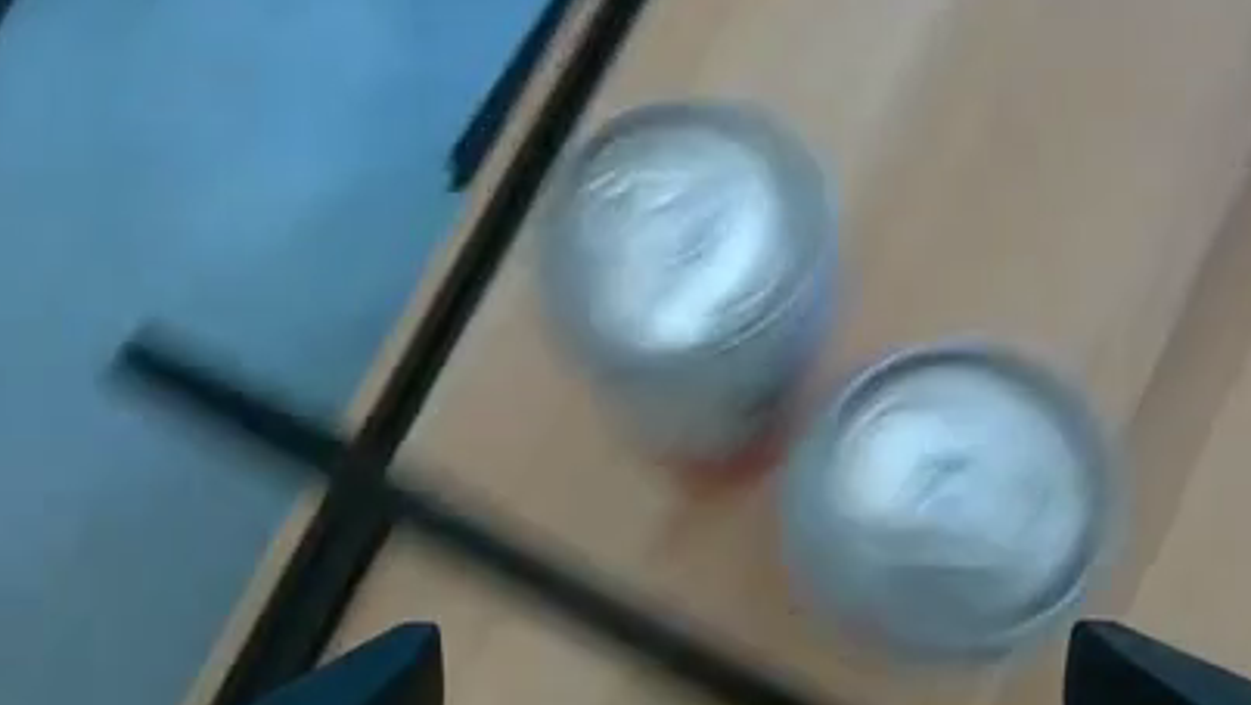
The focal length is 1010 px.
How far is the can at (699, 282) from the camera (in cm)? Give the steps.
Real size: about 5.8 cm
Edge pixels: (541, 282), (833, 282)
Size in pixels = 833 - 541 = 292 px
Distance from the camera = focal length * real size / size in pixels = 1010 * 5.8 / 292 = 20.1 cm
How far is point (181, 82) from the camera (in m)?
1.392
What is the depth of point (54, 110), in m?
1.413
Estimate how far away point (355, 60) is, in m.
1.363
